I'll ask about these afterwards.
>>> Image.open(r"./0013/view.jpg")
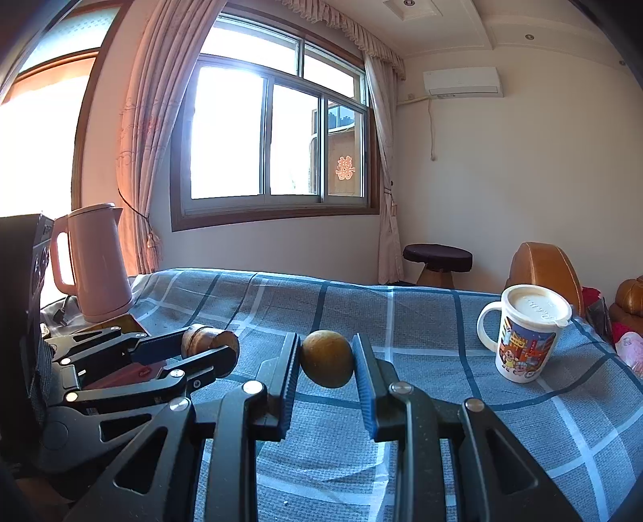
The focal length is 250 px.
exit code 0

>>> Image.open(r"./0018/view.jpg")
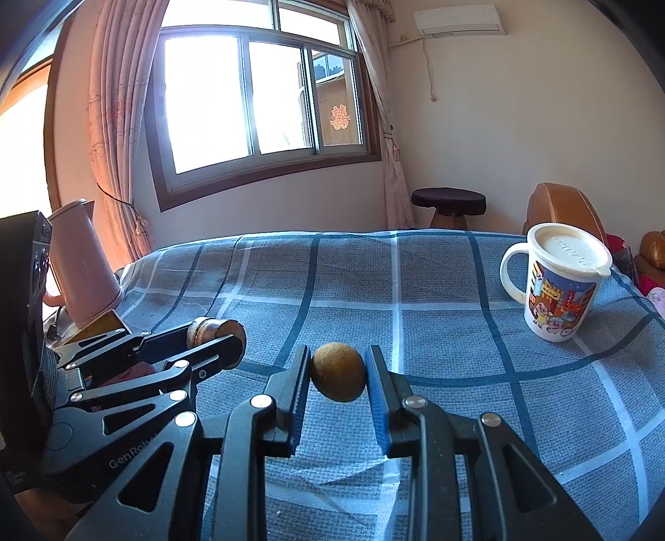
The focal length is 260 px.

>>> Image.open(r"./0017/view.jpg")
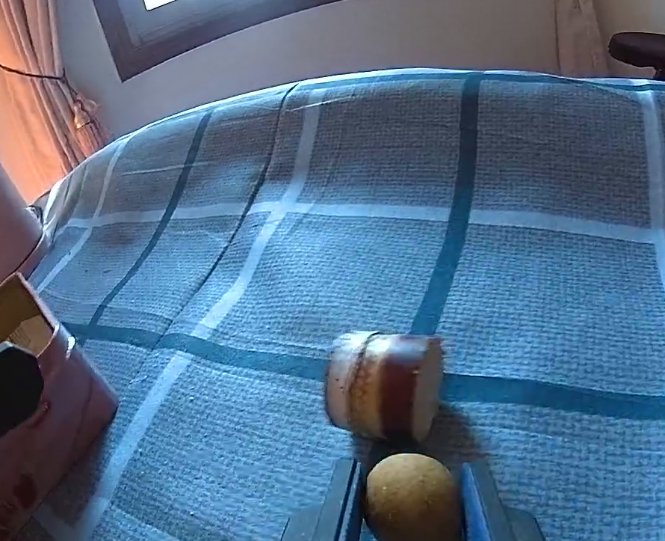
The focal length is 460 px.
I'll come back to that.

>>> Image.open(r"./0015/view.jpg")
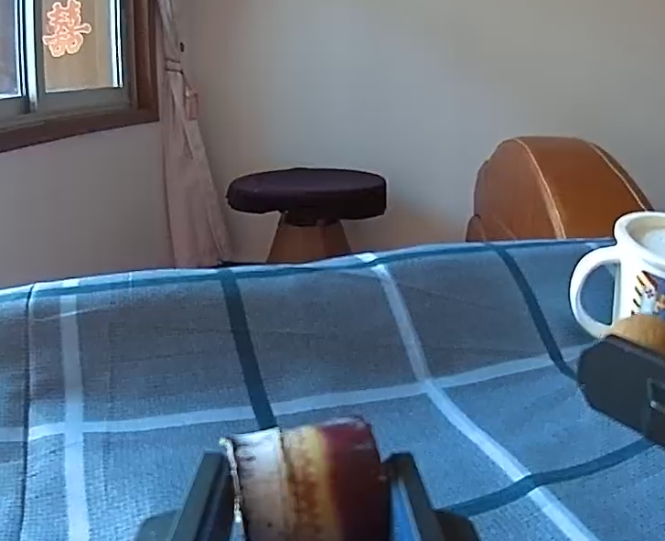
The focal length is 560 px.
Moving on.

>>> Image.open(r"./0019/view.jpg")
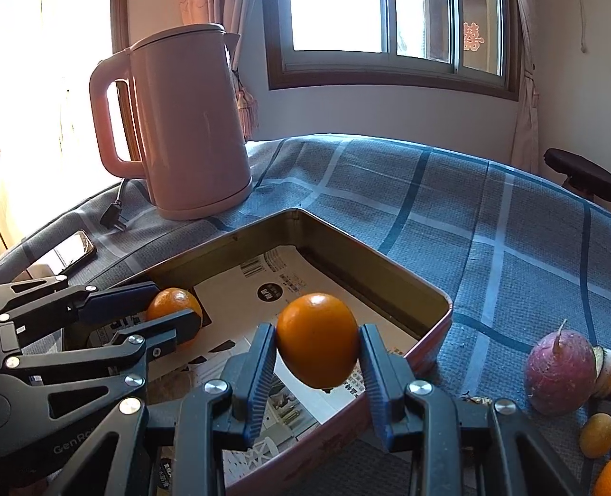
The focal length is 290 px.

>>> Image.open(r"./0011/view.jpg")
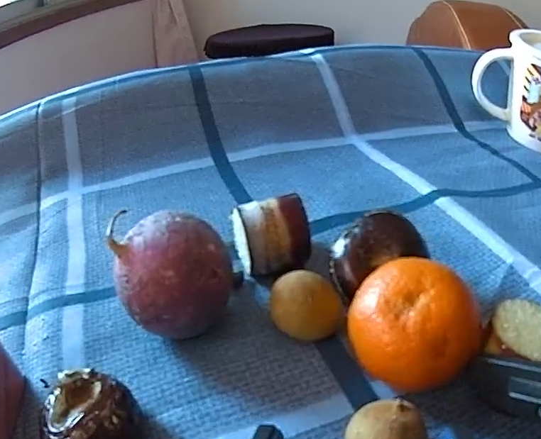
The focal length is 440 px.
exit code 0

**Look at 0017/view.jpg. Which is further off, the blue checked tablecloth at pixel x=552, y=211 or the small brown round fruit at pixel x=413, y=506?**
blue checked tablecloth

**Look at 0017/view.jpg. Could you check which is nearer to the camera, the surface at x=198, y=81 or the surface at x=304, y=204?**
surface at x=304, y=204

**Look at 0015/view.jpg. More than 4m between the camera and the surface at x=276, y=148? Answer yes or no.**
no

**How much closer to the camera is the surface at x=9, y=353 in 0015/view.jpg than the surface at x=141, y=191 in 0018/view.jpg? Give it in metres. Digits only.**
0.544

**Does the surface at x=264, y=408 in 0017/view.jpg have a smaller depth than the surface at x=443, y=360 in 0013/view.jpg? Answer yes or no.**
yes

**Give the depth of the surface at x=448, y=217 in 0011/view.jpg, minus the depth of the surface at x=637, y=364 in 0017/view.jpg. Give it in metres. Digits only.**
0.095

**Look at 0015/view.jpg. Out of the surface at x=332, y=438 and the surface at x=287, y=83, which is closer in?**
surface at x=332, y=438

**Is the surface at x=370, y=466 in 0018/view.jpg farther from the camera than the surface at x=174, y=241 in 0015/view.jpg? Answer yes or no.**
no

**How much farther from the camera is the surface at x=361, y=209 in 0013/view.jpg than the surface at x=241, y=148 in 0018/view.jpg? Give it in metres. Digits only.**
0.858

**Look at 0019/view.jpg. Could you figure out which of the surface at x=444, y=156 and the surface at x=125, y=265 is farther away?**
surface at x=444, y=156

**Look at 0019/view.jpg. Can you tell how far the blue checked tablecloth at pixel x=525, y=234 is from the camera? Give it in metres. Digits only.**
0.233

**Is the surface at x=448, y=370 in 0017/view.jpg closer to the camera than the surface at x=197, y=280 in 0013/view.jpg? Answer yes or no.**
yes

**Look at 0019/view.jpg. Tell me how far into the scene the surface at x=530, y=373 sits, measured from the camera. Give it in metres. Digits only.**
0.116

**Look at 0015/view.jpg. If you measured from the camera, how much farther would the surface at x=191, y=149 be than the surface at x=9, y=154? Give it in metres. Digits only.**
0.891

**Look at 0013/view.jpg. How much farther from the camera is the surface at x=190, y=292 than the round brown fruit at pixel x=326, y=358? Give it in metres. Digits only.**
0.309

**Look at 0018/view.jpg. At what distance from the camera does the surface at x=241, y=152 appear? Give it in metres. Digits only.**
1.276

